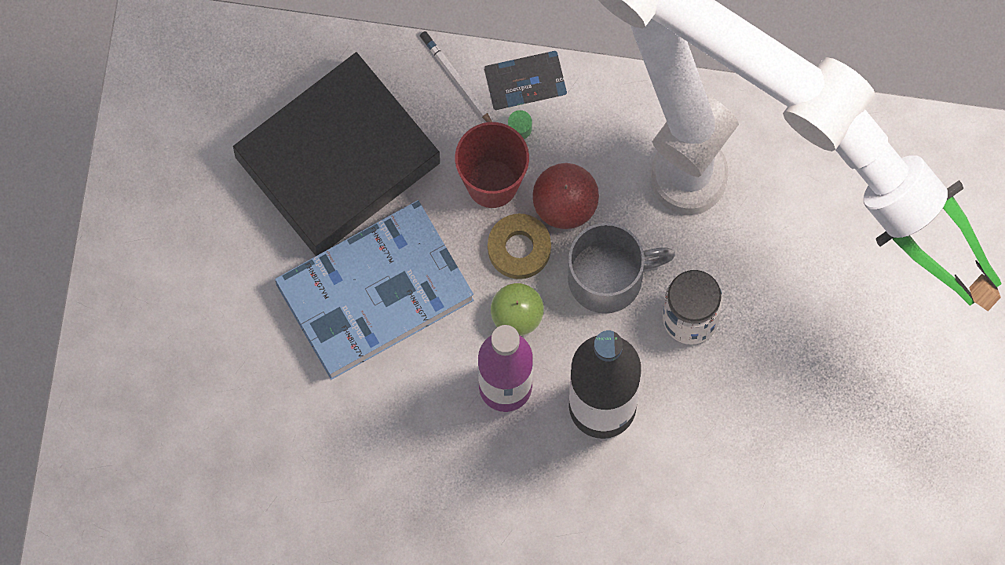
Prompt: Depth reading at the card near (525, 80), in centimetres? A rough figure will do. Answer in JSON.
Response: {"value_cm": 530}

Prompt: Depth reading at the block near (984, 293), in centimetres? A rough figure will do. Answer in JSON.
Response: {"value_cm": 488}

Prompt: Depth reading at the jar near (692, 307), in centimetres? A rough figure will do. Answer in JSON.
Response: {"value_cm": 513}

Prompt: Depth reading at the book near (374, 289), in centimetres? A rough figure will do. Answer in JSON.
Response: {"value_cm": 521}

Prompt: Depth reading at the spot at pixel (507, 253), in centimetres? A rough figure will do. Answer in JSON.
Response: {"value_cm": 523}

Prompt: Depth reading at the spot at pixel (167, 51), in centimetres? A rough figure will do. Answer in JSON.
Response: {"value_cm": 531}

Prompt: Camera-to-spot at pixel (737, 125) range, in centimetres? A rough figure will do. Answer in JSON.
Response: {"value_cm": 509}

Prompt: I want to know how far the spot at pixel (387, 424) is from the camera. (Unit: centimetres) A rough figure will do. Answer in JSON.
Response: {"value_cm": 521}

